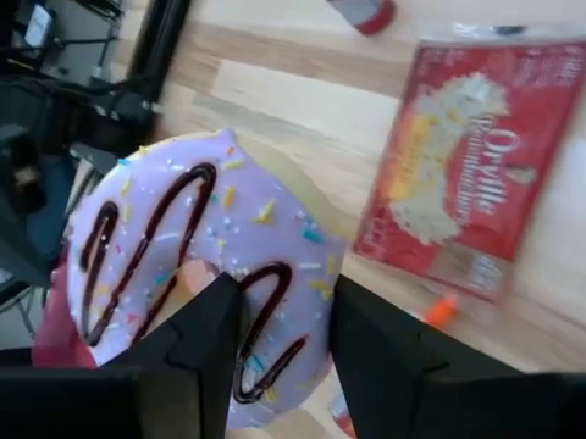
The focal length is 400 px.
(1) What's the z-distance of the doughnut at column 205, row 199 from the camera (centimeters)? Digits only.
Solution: 9.5
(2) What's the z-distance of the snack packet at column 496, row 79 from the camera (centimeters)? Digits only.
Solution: 25.1
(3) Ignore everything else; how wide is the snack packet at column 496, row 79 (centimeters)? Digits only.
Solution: 10.2
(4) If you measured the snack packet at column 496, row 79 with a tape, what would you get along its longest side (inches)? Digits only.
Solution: 6.8
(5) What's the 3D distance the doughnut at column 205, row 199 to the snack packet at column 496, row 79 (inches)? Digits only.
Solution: 9.6
